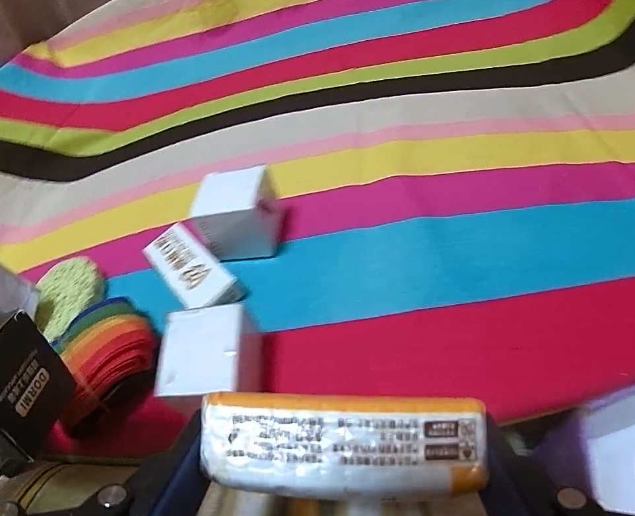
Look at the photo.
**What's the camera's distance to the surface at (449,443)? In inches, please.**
Approximately 3.3in.

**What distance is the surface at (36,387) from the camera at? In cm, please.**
Approximately 9.9cm.

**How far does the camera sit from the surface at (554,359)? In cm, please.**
Approximately 16.7cm.

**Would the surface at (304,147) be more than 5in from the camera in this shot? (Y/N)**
Y.

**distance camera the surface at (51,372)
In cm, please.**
Approximately 10.7cm.

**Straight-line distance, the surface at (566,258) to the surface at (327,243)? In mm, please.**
Approximately 143mm.

